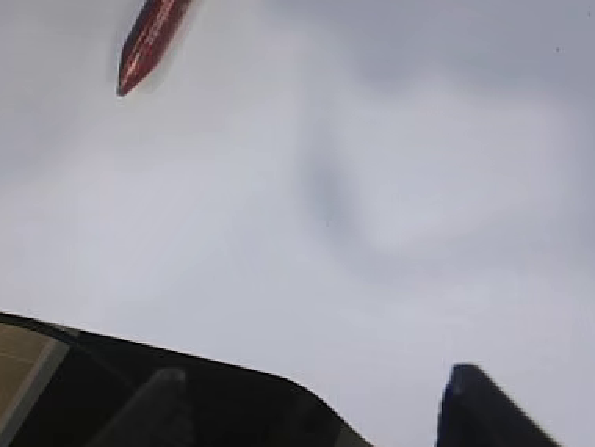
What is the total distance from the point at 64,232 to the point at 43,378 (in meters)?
0.46

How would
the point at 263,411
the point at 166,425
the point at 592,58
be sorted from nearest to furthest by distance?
1. the point at 166,425
2. the point at 592,58
3. the point at 263,411

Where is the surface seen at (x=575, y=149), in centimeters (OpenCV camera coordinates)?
(10.0, -2.7, 27.6)

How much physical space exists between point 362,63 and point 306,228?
68 mm

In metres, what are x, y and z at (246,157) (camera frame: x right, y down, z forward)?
(-0.020, -0.026, 0.306)

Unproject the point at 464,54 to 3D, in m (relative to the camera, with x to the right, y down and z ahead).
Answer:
(0.061, -0.062, 0.279)

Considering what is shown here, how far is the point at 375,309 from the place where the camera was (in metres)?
0.30

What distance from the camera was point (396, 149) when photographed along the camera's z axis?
291 millimetres

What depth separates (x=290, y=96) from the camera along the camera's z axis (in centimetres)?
29.7

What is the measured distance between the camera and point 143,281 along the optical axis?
32.7 cm

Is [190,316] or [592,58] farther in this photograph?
[190,316]

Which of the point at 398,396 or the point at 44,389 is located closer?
the point at 398,396

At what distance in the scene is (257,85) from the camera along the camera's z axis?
299 mm

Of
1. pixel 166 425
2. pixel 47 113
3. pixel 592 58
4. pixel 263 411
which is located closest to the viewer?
pixel 166 425

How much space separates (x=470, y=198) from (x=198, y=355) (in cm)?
13.2

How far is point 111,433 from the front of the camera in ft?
0.32

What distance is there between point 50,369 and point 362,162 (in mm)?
537

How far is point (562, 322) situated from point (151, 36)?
189 millimetres

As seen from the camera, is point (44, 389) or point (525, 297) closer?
point (525, 297)

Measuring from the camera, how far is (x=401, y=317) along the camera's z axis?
11.92 inches

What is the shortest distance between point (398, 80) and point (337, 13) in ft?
0.11

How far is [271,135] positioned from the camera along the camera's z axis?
0.30m

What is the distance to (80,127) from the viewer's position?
0.32 metres
